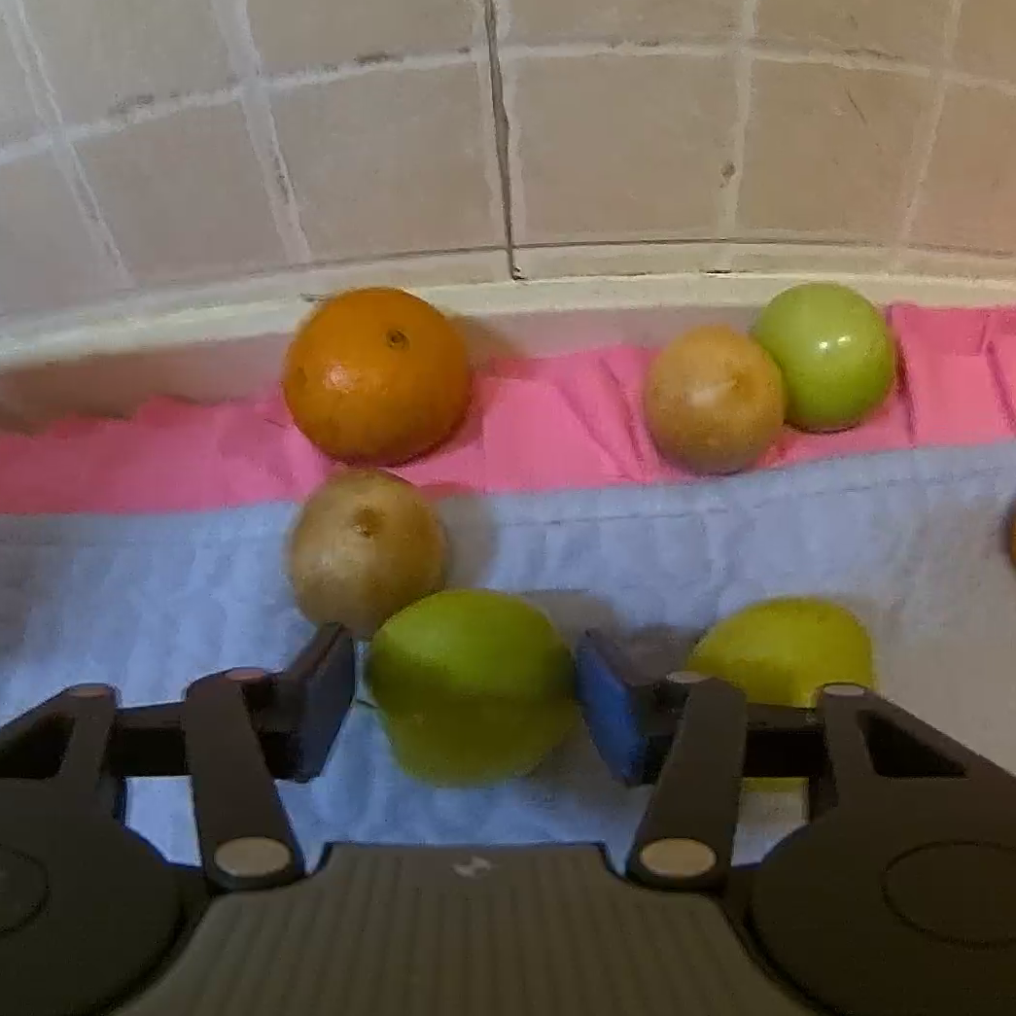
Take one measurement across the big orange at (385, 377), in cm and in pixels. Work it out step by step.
True size ~ 6.3 cm
Endpoints: (281, 377), (477, 377)
Size in the image = 477 - 281 = 196 px
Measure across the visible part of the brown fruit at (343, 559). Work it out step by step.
True size ~ 4.5 cm
Endpoints: (292, 593), (434, 502)
Size in the image = sqrt((434 - 292)**2 + (593 - 502)**2) = 169 px
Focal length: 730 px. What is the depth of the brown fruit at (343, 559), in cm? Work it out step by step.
Depth = focal length * true size / size in the image = 730 * 4.5 / 169 = 19.4 cm
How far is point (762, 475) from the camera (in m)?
0.222
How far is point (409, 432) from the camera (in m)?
0.219
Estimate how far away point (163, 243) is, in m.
0.222
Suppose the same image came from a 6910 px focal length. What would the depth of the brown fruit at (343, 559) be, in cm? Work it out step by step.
Depth = focal length * true size / size in the image = 6910 * 4.5 / 169 = 184.0 cm
